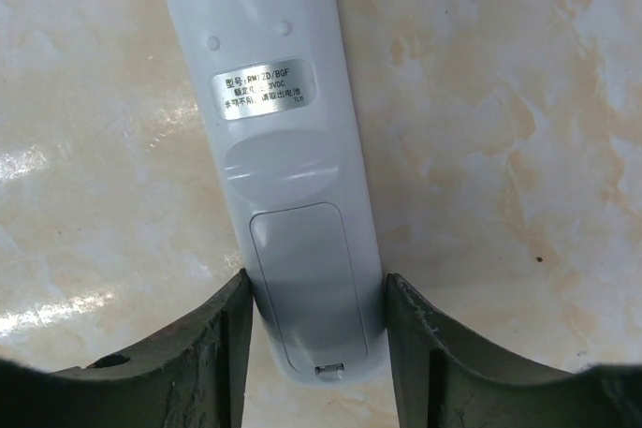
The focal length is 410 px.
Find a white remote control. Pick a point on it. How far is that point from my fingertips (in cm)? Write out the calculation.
Where the fingertips would meet: at (321, 283), depth ≈ 14.9 cm
White remote control: at (261, 46), depth ≈ 10.3 cm
Forward = object depth - fingertip depth = 10.3 - 14.9 = -4.6 cm
Right of the fingertips ≈ -1.4 cm
Down from the fingertips ≈ -6.7 cm
Total distance = sqrt(forward^2 + right^2 + down^2) = sqrt((-4.6)^2 + (-1.4)^2 + (-6.7)^2) = 8.2 cm
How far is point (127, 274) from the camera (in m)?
0.15
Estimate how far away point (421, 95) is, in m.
0.13
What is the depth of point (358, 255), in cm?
12.6
